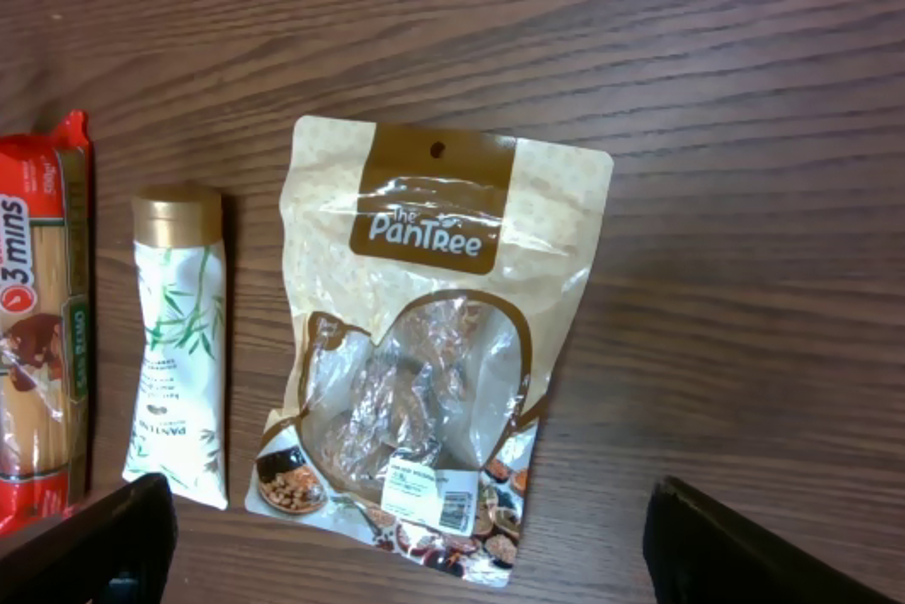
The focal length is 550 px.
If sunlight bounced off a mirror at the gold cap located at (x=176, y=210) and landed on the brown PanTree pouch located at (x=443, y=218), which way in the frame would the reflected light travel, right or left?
right
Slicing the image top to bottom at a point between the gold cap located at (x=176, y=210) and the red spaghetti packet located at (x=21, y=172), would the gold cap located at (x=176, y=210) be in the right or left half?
right
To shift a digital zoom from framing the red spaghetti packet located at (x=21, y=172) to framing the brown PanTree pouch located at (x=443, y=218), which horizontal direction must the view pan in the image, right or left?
right
